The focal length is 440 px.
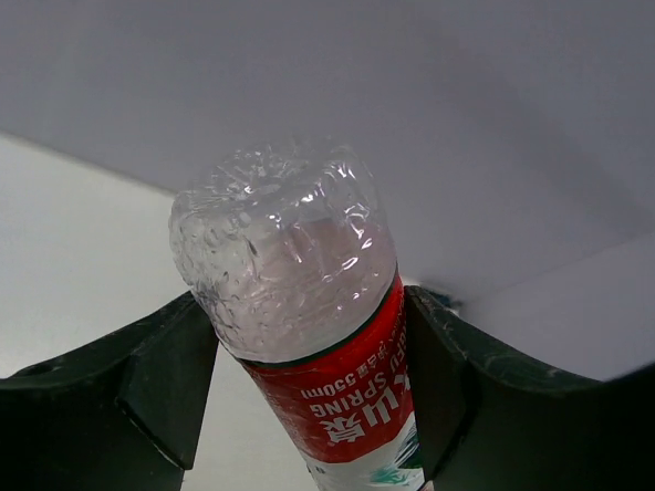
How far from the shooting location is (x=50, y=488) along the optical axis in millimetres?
64

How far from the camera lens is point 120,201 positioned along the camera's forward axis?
523 mm

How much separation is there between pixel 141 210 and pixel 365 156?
285 mm

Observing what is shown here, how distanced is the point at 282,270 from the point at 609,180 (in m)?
0.64

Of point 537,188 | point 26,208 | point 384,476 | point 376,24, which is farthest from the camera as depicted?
point 537,188

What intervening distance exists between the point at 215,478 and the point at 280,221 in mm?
449

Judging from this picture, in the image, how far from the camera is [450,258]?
2.501 ft

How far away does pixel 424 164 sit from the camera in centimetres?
54.0

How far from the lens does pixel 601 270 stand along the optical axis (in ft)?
2.48

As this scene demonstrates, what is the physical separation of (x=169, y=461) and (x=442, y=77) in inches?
16.60

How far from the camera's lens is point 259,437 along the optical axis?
514mm

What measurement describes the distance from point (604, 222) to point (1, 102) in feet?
2.67

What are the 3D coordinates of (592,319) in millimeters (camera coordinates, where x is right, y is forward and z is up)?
(458, 745, -127)

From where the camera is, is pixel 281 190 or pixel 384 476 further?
pixel 384 476

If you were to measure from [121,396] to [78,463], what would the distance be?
13mm

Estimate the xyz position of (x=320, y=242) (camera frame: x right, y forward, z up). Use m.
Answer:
(-0.002, 0.110, 0.001)

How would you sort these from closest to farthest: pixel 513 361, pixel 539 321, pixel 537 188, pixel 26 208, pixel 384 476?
pixel 513 361
pixel 384 476
pixel 26 208
pixel 537 188
pixel 539 321

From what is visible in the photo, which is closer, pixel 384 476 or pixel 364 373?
pixel 364 373

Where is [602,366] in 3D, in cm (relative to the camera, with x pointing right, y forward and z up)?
(45.7, 71.5, -20.1)

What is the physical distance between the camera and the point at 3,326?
0.40 m

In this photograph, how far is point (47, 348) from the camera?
1.352 feet

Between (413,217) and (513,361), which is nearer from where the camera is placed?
(513,361)

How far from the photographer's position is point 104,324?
45.5 cm
